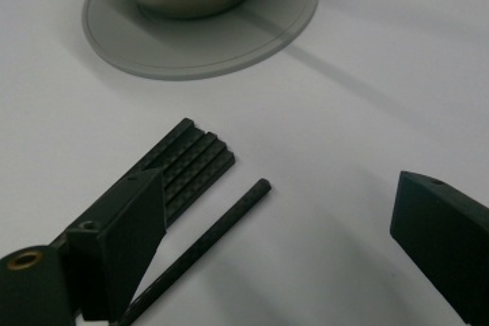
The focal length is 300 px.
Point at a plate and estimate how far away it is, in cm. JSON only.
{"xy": [194, 46], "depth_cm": 17.2}
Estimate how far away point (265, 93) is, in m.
0.16
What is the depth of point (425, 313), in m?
0.10
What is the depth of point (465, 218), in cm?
6.6
